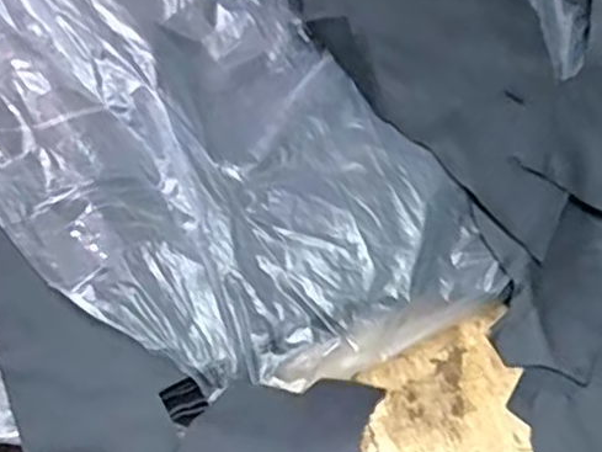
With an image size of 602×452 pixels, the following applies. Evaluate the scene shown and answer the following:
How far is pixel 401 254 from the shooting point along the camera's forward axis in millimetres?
438

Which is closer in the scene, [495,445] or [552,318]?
[495,445]

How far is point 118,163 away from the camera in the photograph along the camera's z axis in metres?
0.440

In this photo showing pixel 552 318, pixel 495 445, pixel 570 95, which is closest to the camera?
pixel 495 445

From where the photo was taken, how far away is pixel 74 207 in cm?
41.6

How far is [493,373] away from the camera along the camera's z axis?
0.438m

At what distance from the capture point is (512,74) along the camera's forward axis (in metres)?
0.500

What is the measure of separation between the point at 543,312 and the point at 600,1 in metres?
0.211

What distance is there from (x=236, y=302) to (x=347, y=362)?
2.73 inches

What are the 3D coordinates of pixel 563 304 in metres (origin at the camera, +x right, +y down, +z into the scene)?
(0.152, 0.047, 0.452)

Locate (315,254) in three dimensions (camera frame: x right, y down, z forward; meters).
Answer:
(0.008, 0.016, 0.429)

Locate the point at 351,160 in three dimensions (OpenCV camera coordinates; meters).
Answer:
(0.030, -0.038, 0.464)

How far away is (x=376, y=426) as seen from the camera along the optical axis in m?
0.411

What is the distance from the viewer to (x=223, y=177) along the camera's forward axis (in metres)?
0.440

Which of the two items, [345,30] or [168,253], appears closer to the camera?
[168,253]

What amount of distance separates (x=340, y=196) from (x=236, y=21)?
0.162m

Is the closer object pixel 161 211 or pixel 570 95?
pixel 161 211

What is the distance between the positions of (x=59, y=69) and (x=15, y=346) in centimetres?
20.1

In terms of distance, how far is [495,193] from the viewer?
0.470 m

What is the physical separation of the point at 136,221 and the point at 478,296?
200 mm

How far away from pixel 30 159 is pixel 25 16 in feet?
0.541

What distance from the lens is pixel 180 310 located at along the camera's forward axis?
404 mm

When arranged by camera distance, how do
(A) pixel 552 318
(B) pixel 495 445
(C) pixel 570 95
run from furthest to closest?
(C) pixel 570 95
(A) pixel 552 318
(B) pixel 495 445
